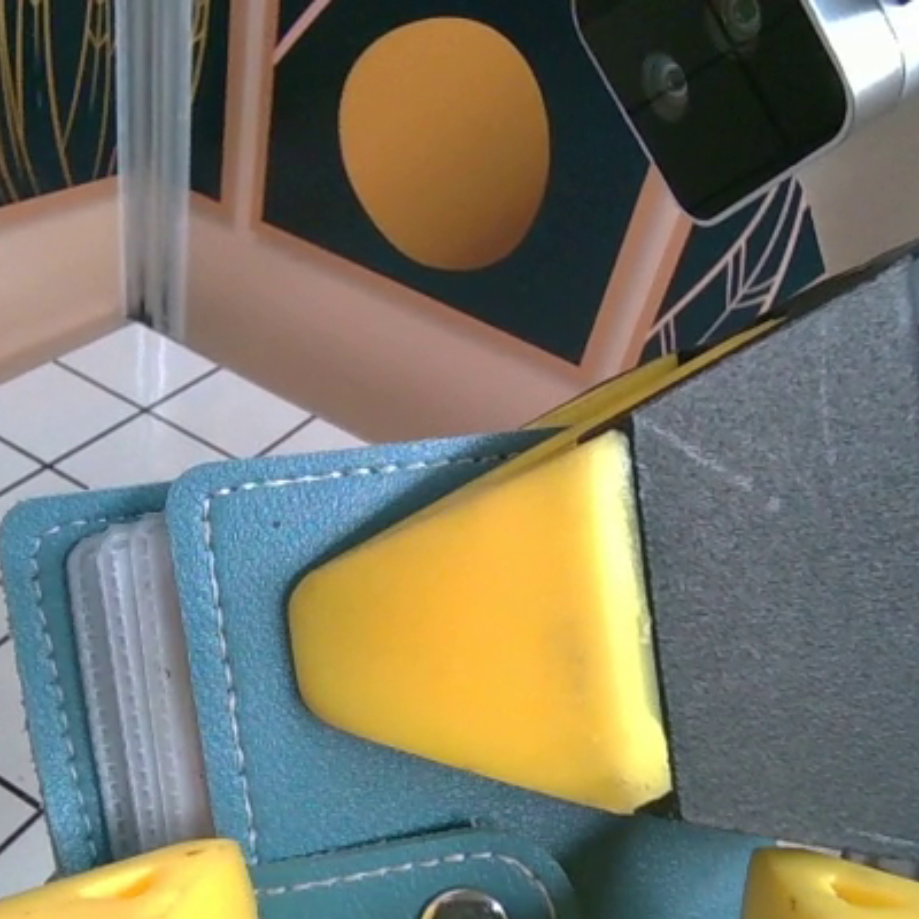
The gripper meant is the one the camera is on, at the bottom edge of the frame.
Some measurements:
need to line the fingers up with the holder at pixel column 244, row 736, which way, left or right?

Left

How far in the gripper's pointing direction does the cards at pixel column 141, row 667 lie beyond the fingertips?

11mm

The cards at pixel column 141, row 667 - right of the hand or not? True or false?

False

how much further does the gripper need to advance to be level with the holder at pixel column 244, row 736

7mm

